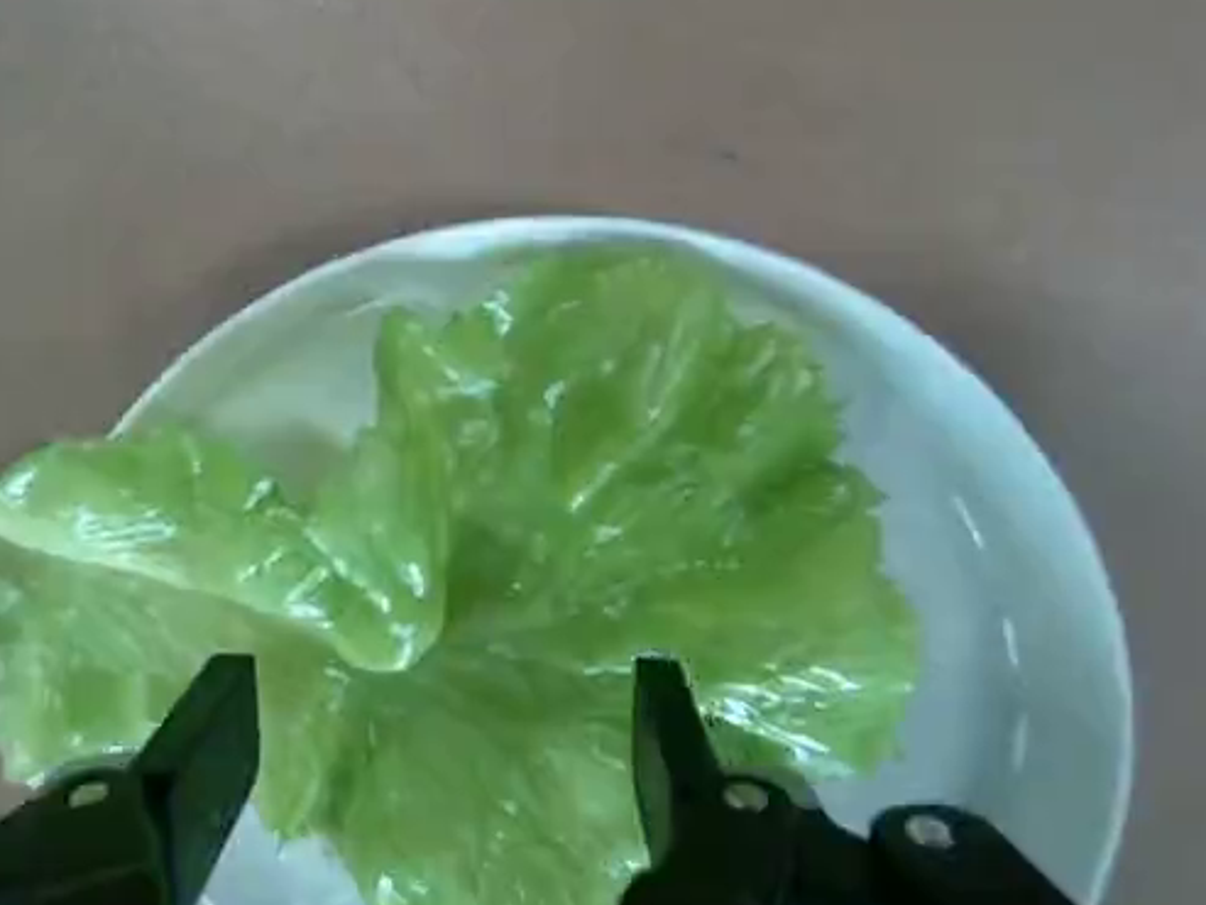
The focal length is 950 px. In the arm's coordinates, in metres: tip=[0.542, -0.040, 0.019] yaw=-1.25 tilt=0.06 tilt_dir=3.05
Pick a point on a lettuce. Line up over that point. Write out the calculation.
Lettuce: at (595, 478)
Going straight down, the gripper lands at: (448, 691)
Gap right in the picture ≈ 0.023 m
Gap up in the picture ≈ 0.038 m
Picture right, in the arm's axes = (cos(yaw), sin(yaw)) = (cos(-1.25), sin(-1.25)) = (0.315, -0.949)
Picture up, in the arm's axes = (-sin(yaw), cos(yaw)) = (0.949, 0.315)
Move = gap right * picture right + gap up * picture up = 0.023 * (0.315, -0.949) + 0.038 * (0.949, 0.315) = (0.043, -0.010) m
Goal = tip + move = (0.542, -0.040) + (0.043, -0.010) = (0.585, -0.050) m
Distance to move = sqrt(0.043^2 + (-0.010)^2) = 0.044 m
Already lined up (within 0.02 m)? 0.044 >= 0.02, so no
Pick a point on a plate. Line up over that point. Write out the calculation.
Plate: at (1018, 717)
Going straight down, the gripper lands at: (448, 691)
Gap right in the picture ≈ 0.099 m
Gap up in the picture ≈ -0.011 m
Picture right, in the arm's axes = (cos(yaw), sin(yaw)) = (cos(-1.25), sin(-1.25)) = (0.315, -0.949)
Picture up, in the arm's axes = (-sin(yaw), cos(yaw)) = (0.949, 0.315)
Move = gap right * picture right + gap up * picture up = 0.099 * (0.315, -0.949) + (-0.011) * (0.949, 0.315) = (0.021, -0.097) m
Goal = tip + move = (0.542, -0.040) + (0.021, -0.097) = (0.563, -0.137) m
Distance to move = sqrt(0.021^2 + (-0.097)^2) = 0.099 m
Already lined up (within 0.02 m)? 0.099 >= 0.02, so no
